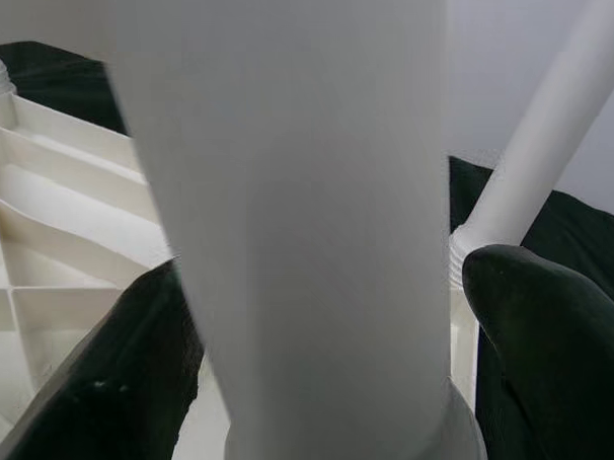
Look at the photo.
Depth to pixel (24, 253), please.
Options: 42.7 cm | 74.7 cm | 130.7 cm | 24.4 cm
24.4 cm
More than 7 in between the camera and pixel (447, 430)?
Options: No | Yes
No
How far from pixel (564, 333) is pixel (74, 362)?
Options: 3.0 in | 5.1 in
3.0 in
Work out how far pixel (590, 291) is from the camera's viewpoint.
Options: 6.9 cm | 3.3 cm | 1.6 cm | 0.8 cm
6.9 cm
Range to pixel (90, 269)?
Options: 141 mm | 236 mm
236 mm
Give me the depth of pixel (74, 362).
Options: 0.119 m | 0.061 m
0.061 m
